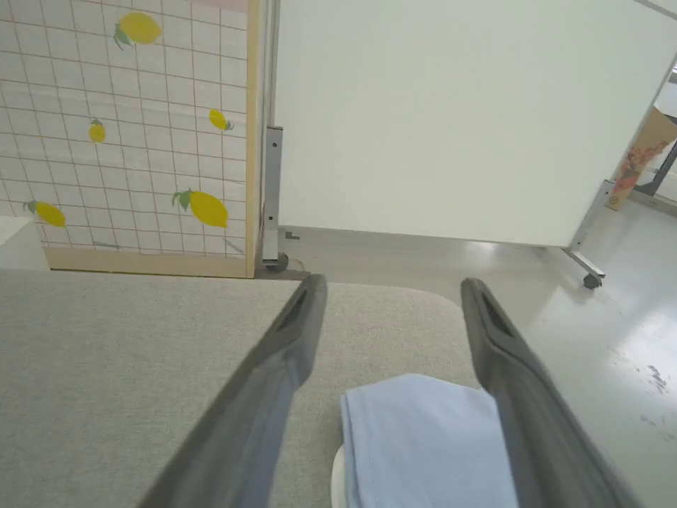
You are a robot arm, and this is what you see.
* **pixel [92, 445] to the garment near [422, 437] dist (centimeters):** 21
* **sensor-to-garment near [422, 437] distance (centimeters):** 24
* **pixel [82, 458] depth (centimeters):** 23
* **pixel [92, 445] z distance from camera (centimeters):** 23
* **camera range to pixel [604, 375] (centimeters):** 84
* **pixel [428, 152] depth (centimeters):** 101
